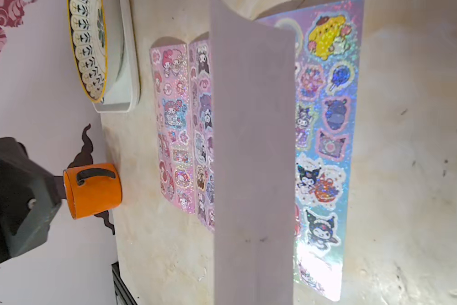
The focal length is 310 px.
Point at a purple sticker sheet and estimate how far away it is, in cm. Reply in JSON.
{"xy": [327, 27], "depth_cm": 17.3}
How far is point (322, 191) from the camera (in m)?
0.195
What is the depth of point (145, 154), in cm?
44.4
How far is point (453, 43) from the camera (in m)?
0.128
